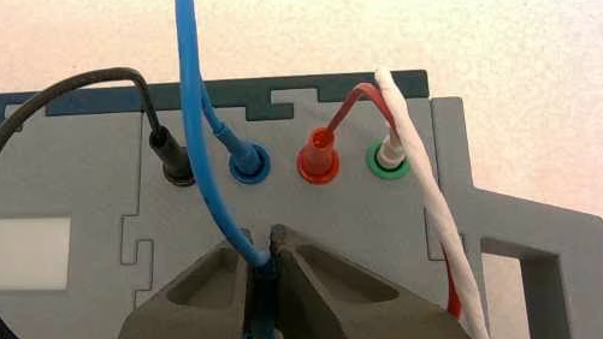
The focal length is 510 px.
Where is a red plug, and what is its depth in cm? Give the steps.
Position in the image: (319, 156)
Edges: (297, 155), (337, 155)
Size in pixels = 337 − 297 = 40 px
True size ≈ 1.2 cm
Distance = focal length × true size / size in pixels = 510 × 1.2 / 40 = 15.3 cm
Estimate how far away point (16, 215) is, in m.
0.181
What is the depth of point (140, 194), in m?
0.176
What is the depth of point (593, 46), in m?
0.256
